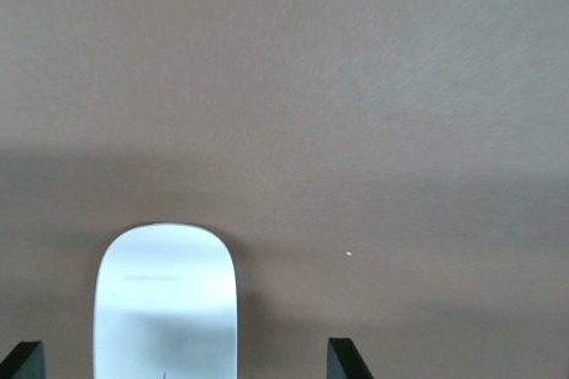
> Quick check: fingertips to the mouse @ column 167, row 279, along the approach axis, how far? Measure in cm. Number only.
3.3
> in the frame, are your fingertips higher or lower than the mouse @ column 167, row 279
lower
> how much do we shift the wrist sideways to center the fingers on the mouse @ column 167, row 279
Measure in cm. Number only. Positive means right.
-1.1
